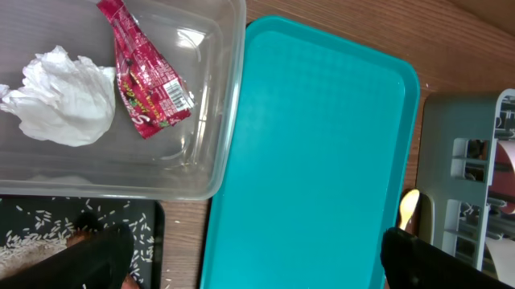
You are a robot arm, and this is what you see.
* **the napkin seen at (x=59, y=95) offset from the gripper tips along pointing direction:** 16 cm
* **end effector centering move for the napkin:** Left 18 cm / up 1 cm
